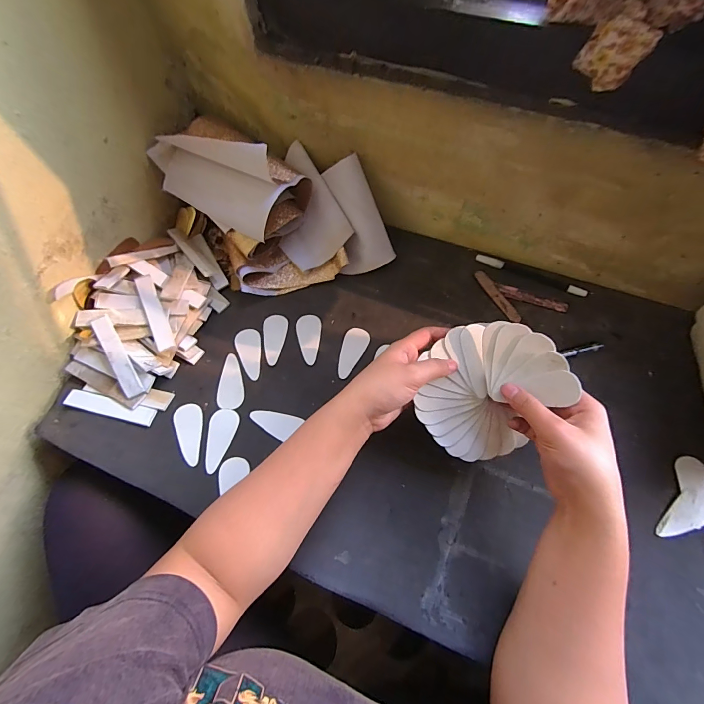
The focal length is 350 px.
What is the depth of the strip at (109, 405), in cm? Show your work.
Edge pixels: (66, 395), (153, 419)
Real size ≈ 10.5 cm
Size in pixels = sqrt((153 - 66)^2 + (419 - 395)^2) = 90 px
Distance from the camera = focal length * real size / size in pixels = 350 * 10.5 / 90 = 40.8 cm
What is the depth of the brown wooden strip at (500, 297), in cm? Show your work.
Edge pixels: (476, 271), (518, 323)
Real size ≈ 8.8 cm
Size in pixels = sqrt((518 - 476)^2 + (323 - 271)^2) = 67 px
Distance from the camera = focal length * real size / size in pixels = 350 * 8.8 / 67 = 46.0 cm
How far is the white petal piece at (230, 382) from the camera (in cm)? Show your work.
Edge pixels: (230, 353), (230, 409)
Real size ≈ 6.8 cm
Size in pixels = 409 - 353 = 56 px
Distance from the camera = focal length * real size / size in pixels = 350 * 6.8 / 56 = 42.5 cm
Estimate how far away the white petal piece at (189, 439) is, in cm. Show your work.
Edge pixels: (189, 403), (189, 466)
Real size ≈ 7.2 cm
Size in pixels = 466 - 403 = 63 px
Distance from the camera = focal length * real size / size in pixels = 350 * 7.2 / 63 = 40.0 cm
